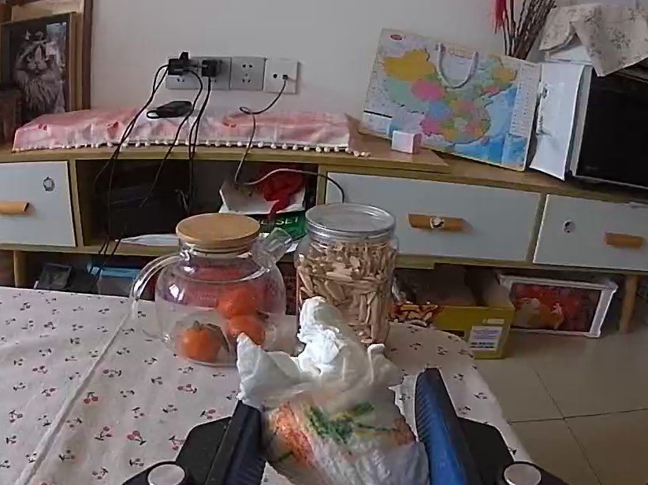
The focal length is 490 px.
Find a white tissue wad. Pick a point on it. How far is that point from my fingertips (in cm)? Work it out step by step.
Where the fingertips would meet: pixel (344, 392), depth: about 13.1 cm
White tissue wad: pixel (339, 435), depth: about 9.4 cm
Forward = object depth - fingertip depth = 9.4 - 13.1 = -3.7 cm
Right of the fingertips: about -0.1 cm
Down from the fingertips: about -0.1 cm
Straight-line distance = sqrt(forward^2 + right^2 + down^2) = sqrt((-3.7)^2 + (-0.1)^2 + (-0.1)^2) = 3.7 cm
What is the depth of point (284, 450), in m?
0.096
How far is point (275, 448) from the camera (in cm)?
9.7
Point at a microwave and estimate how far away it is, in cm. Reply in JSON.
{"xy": [637, 130], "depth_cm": 89.6}
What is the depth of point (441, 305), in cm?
100.3
